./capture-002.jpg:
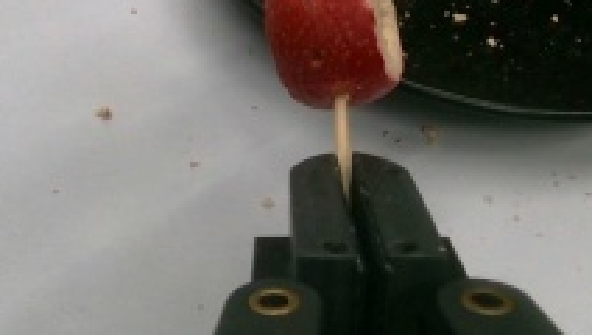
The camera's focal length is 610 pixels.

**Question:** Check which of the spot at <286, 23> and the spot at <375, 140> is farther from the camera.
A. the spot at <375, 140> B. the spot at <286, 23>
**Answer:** A

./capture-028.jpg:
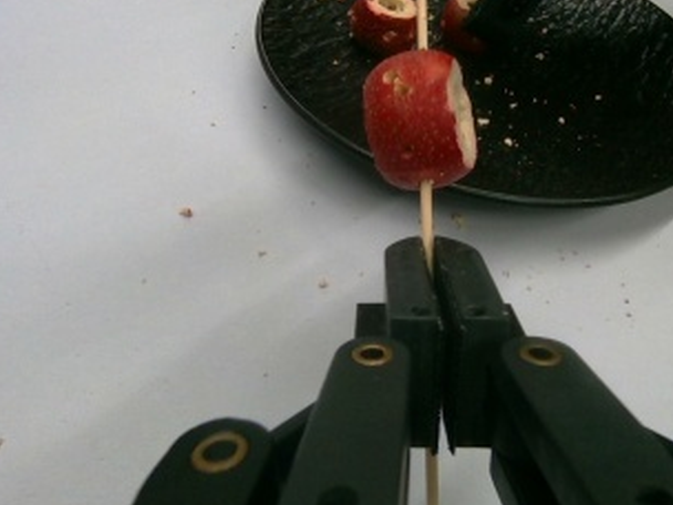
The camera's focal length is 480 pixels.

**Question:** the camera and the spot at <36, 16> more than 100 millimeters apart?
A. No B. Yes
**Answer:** B

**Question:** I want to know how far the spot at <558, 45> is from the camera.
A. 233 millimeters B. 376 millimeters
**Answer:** A

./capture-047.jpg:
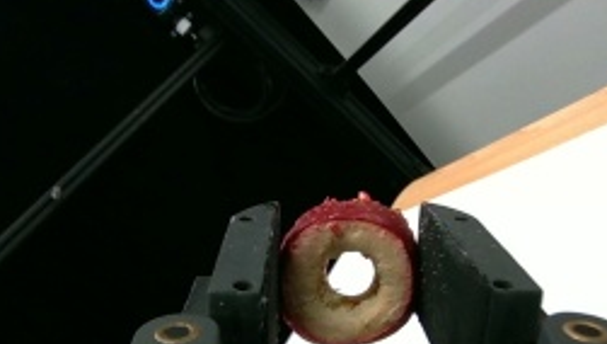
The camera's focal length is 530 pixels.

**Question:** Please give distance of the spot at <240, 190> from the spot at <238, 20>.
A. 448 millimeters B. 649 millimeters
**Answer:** A

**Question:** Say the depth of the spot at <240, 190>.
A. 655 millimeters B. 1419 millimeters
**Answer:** B

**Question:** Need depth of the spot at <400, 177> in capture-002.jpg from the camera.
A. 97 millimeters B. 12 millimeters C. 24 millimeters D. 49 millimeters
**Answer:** A

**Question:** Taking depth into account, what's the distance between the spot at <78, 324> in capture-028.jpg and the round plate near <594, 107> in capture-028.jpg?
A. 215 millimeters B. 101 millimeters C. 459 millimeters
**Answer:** A

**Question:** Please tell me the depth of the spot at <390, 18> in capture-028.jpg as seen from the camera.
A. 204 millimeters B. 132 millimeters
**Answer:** A

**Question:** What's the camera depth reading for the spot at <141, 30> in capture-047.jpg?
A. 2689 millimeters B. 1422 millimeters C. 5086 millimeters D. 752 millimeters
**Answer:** B

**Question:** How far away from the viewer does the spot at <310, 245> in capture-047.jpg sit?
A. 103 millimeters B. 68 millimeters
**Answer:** A

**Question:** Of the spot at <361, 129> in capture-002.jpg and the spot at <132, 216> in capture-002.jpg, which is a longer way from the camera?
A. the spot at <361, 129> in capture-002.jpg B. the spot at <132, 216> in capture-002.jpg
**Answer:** A

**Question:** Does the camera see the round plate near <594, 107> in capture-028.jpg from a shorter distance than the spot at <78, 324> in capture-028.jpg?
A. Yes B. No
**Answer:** B

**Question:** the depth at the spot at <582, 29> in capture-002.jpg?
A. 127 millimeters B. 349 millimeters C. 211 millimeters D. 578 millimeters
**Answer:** C

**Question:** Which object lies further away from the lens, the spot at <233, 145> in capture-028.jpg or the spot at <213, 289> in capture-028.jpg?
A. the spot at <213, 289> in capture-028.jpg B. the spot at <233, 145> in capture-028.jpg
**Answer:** B

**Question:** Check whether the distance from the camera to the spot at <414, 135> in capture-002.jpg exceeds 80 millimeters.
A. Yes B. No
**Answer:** A

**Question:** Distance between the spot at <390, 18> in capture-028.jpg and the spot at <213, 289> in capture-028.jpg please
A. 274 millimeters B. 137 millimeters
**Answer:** B

